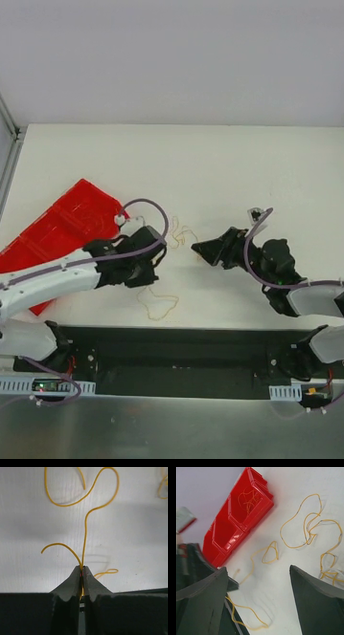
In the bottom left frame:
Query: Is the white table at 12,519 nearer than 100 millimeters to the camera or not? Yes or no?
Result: no
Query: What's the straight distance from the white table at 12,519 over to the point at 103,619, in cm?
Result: 16.8 centimeters
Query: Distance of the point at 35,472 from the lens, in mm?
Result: 147 millimeters
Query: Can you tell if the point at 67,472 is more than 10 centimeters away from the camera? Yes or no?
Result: yes
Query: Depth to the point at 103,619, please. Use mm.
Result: 30 millimeters
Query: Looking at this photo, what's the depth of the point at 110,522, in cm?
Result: 19.4 centimeters
